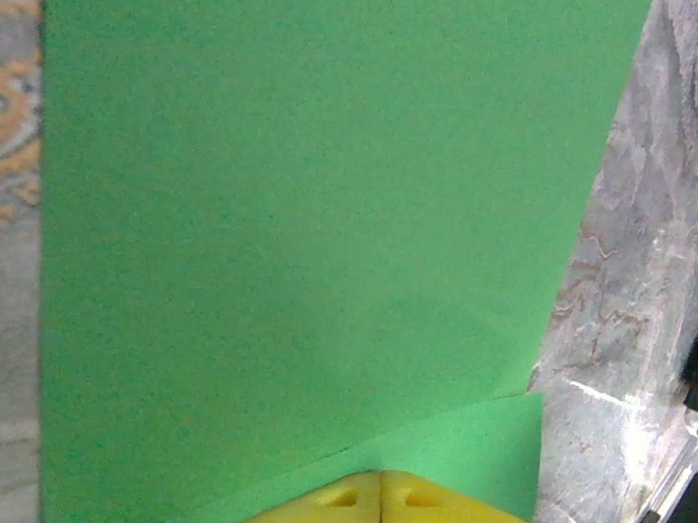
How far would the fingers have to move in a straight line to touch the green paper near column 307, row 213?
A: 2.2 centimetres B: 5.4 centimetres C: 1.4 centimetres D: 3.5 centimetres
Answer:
B
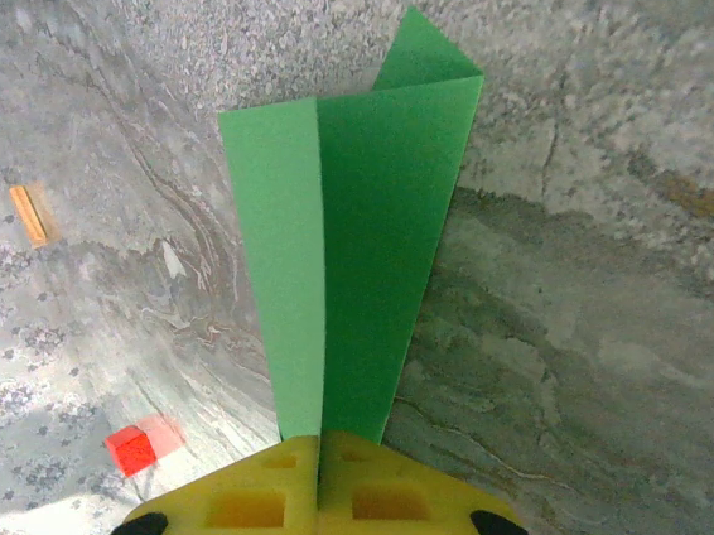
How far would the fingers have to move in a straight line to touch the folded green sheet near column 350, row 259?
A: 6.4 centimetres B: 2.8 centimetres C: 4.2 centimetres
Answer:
C
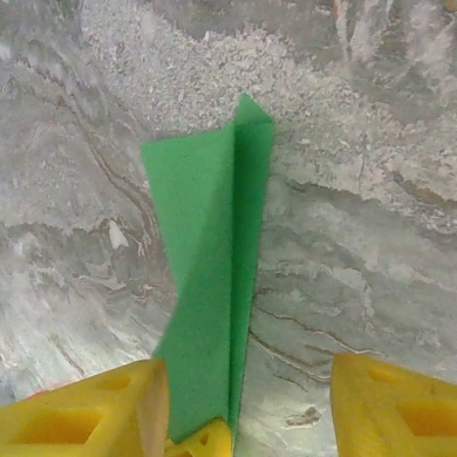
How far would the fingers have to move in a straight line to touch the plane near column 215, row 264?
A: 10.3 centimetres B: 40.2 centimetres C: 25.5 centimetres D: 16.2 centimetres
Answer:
A
